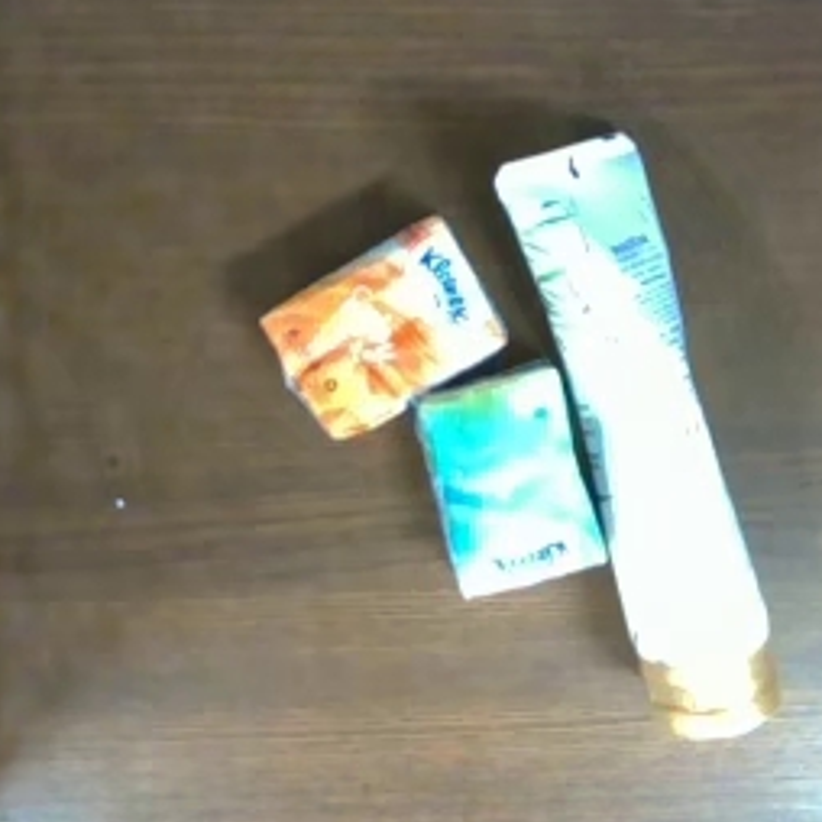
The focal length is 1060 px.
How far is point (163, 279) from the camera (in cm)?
39.4
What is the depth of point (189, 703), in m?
0.398
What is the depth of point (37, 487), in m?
0.394
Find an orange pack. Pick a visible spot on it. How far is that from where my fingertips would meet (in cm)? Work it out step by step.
Where the fingertips would meet: pixel (455, 678), depth ~ 9.5 cm
Orange pack: pixel (386, 325), depth ~ 37.3 cm
Ahead = object depth - fingertip depth = 37.3 - 9.5 = 27.8 cm
Right of the fingertips ~ -2.7 cm
Down from the fingertips ~ -2.7 cm
Straight-line distance = sqrt(ahead**2 + right**2 + down**2) = sqrt(27.8**2 + (-2.7)**2 + (-2.7)**2) = 28.1 cm
